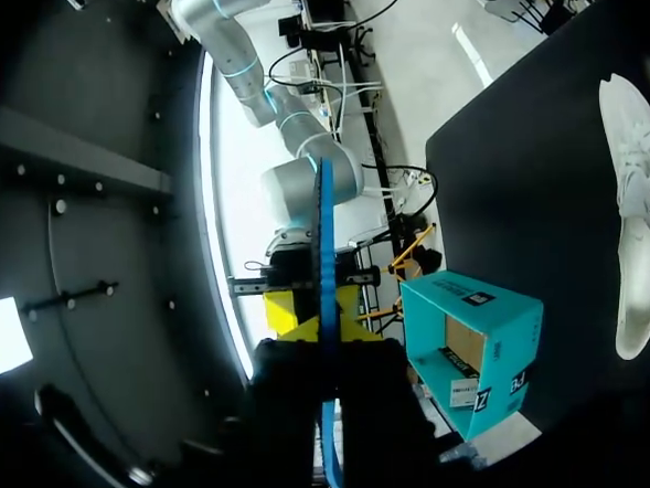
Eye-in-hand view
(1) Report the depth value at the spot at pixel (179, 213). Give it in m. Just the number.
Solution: 2.82
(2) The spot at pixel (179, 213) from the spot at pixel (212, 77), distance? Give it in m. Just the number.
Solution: 2.41
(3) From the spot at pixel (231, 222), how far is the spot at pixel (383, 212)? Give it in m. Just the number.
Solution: 2.13
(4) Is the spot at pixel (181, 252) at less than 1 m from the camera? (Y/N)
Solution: N.
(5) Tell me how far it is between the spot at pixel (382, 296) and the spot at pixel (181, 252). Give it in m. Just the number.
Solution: 2.94
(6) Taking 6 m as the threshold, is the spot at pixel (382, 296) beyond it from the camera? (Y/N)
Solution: N.
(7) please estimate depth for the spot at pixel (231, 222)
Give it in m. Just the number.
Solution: 3.07
